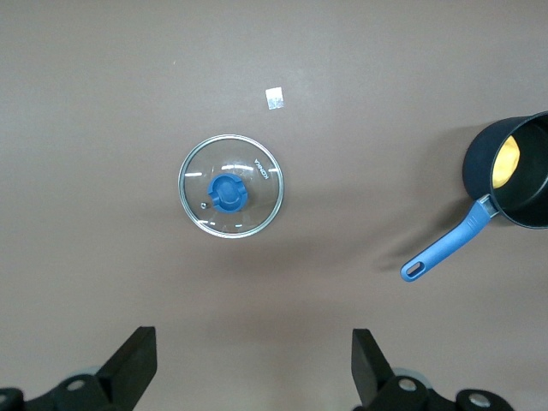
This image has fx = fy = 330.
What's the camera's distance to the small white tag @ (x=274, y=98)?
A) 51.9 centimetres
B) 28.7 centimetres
A
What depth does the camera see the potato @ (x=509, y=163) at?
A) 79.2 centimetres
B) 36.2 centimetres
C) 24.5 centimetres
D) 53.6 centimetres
D
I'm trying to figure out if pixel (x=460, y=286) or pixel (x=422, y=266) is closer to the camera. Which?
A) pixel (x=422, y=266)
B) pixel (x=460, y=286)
A
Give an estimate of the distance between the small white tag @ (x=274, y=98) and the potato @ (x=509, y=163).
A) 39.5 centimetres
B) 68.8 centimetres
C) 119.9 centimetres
A
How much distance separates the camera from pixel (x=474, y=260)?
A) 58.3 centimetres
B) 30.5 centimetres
A
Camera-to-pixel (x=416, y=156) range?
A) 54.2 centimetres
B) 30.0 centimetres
A
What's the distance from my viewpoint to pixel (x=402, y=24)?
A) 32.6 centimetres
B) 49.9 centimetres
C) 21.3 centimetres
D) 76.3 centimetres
B
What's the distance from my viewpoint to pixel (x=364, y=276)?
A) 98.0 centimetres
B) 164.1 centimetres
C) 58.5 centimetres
C
